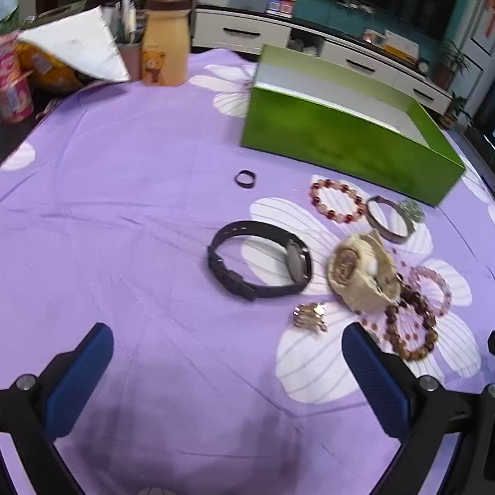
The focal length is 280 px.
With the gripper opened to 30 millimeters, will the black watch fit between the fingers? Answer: no
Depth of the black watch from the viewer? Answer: about 190 millimeters
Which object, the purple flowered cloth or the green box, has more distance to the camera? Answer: the green box
